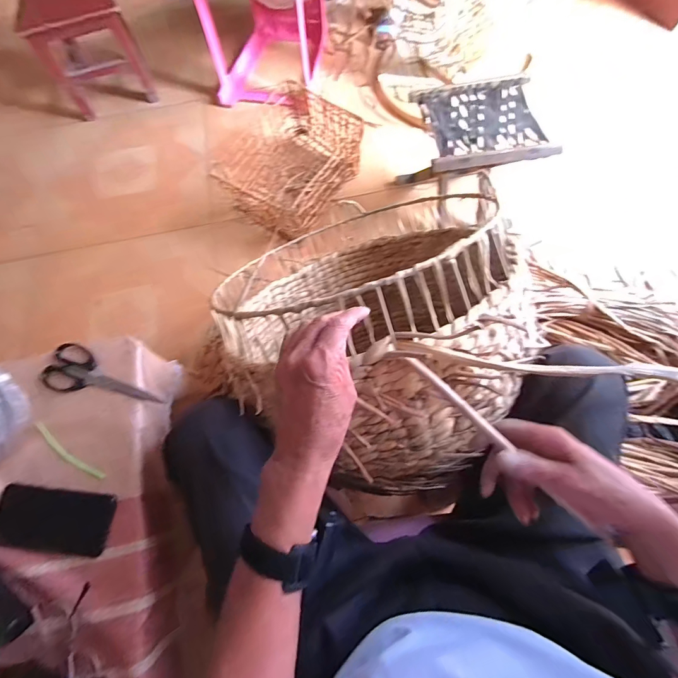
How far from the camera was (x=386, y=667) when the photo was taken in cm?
30.9

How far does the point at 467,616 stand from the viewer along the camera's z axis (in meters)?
0.34

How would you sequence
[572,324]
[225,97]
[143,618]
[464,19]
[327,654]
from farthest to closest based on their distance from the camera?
[225,97] > [464,19] > [572,324] > [143,618] > [327,654]

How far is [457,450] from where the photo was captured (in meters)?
0.48

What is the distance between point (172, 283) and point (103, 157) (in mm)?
524

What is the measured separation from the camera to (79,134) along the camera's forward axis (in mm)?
1183

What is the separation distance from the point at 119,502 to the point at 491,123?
1077 mm

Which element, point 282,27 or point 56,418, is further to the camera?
point 282,27

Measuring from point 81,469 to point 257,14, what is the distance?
163.7cm

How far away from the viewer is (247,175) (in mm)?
1139

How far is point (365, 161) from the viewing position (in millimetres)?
1158

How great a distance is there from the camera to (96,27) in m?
1.16

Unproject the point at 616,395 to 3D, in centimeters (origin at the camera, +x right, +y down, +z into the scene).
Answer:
(37.1, 7.6, 47.5)

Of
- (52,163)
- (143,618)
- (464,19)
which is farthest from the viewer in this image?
(52,163)

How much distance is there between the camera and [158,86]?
52.42 inches

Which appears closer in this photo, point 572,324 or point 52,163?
point 572,324

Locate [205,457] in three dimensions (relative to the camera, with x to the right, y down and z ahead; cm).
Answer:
(-16.9, 15.1, 45.0)

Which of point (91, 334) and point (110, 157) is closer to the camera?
point (91, 334)

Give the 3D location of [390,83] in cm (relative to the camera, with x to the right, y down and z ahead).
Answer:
(18.6, -92.5, 128.5)

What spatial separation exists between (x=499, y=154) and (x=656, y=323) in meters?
0.59

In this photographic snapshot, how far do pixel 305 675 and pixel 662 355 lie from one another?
1031mm

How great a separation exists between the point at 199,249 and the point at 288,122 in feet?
1.73

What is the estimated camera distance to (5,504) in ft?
1.61
